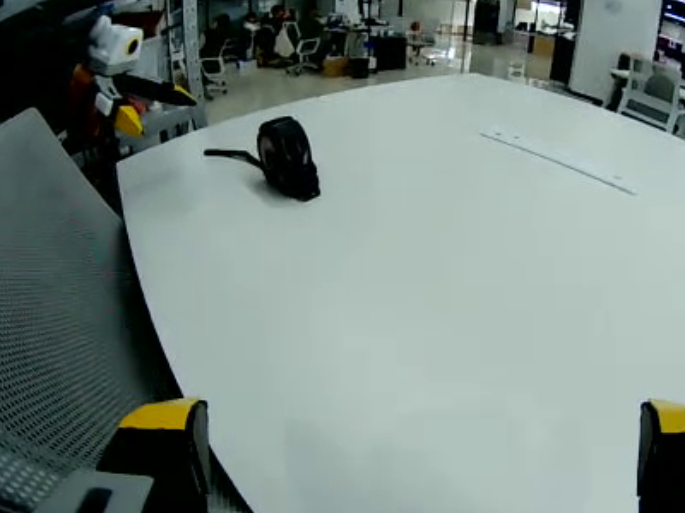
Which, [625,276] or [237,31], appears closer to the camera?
[625,276]

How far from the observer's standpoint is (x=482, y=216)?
389mm

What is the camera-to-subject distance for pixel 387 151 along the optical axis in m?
0.55

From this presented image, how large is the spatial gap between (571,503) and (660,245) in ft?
1.15

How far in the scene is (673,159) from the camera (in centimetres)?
54.4

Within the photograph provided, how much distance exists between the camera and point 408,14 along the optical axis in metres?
5.09

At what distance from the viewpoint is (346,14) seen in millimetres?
5238

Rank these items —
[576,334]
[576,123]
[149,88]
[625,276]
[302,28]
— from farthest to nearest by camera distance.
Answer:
[302,28], [576,123], [149,88], [625,276], [576,334]

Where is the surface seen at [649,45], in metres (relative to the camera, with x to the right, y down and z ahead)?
(3.945, -2.846, 2.895)

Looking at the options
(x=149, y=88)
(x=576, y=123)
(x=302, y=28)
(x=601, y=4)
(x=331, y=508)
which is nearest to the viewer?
(x=331, y=508)

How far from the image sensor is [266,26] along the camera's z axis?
5.11 metres

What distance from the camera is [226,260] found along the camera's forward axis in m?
0.36

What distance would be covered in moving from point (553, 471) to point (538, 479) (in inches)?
0.47

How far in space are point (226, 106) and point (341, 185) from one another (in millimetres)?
3722

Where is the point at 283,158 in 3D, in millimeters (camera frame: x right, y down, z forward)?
(-73, -116, 421)

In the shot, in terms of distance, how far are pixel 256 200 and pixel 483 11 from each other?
646.3cm

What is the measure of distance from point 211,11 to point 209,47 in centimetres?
222.4

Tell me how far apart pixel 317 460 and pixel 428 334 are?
0.13m

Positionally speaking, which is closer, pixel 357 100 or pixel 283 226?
pixel 283 226

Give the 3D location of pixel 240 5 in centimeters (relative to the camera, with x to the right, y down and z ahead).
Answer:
(-211.8, -451.0, 538.0)

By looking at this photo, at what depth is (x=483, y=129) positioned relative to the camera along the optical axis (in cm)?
64.0

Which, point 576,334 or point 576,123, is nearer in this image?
point 576,334

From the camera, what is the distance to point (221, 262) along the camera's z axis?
0.35 meters
